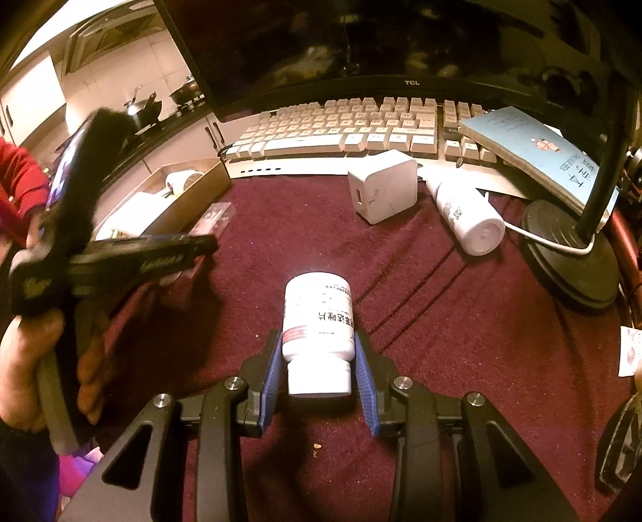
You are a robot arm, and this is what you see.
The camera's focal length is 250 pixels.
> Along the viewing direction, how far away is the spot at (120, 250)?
About 3.4 in
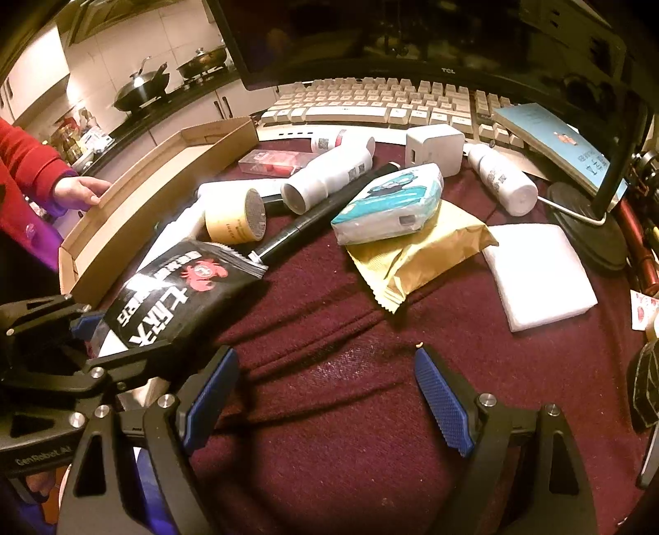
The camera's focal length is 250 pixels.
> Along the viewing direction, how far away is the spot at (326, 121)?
About 11.1 in
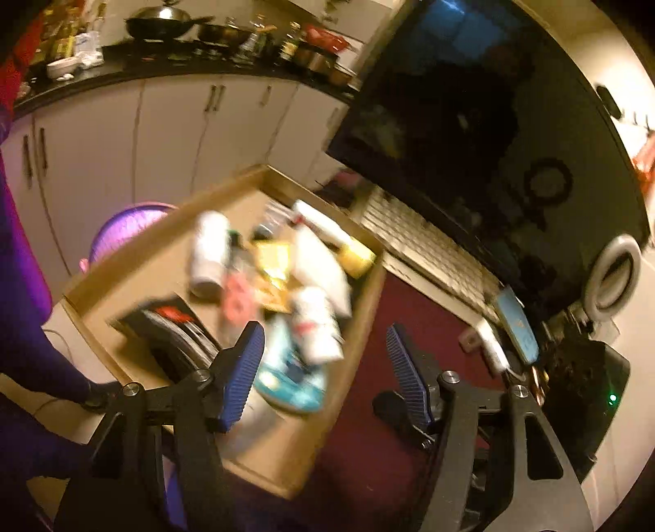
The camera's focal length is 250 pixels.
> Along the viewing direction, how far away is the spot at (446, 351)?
About 12.4 in
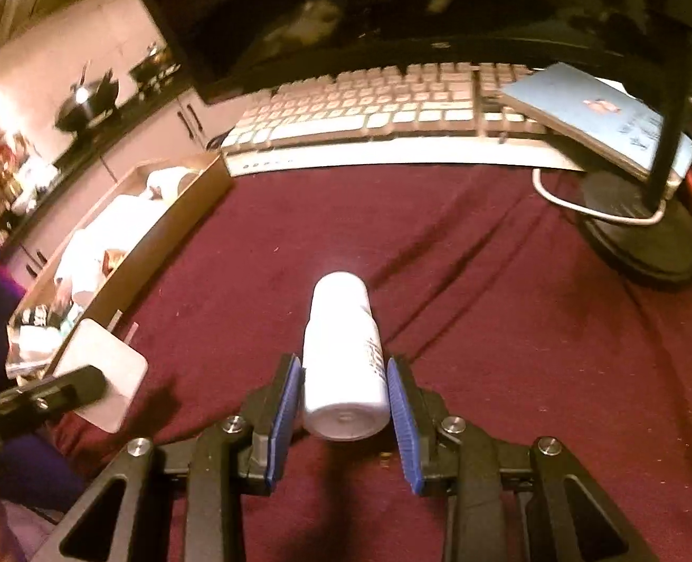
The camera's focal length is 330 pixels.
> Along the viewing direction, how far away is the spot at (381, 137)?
About 11.0 in
